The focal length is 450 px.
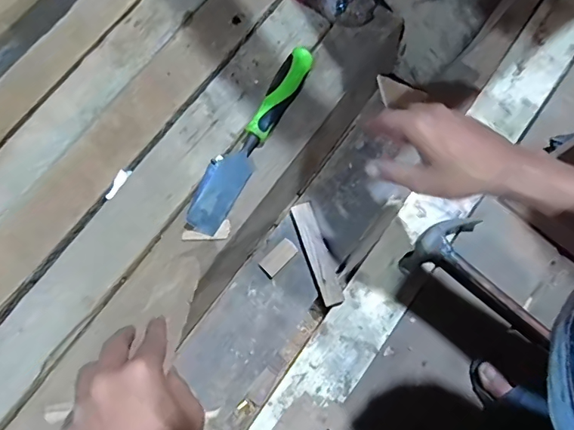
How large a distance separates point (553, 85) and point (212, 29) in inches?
20.83

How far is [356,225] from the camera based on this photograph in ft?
2.173

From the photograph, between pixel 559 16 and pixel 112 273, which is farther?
pixel 559 16

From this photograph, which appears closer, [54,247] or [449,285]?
[54,247]

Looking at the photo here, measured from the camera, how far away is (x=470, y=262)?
0.653m

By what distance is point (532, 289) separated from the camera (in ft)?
2.141

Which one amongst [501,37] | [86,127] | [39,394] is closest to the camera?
[39,394]

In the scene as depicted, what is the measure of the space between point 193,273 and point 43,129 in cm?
27.9

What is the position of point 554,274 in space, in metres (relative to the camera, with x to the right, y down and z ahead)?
(0.382, 0.085, 0.653)

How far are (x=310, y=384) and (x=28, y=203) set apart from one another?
42.7cm

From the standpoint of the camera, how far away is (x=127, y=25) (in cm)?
59.7

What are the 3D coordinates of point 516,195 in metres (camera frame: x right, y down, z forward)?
(0.202, -0.017, 0.400)

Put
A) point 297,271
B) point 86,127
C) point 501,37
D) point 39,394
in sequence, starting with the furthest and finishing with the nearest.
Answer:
point 501,37
point 297,271
point 86,127
point 39,394

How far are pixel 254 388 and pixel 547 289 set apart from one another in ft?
1.442

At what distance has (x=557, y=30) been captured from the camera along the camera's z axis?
0.736 meters

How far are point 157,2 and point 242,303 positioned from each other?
1.387ft

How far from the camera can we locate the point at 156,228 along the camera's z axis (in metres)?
0.544

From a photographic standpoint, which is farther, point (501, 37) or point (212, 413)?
point (501, 37)

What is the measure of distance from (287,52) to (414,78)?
0.214m

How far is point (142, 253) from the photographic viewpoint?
541mm

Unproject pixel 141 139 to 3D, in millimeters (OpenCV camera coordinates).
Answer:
(-181, -95, 562)

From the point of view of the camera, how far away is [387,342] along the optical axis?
2.074ft

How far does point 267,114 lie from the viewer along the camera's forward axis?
54.4 cm
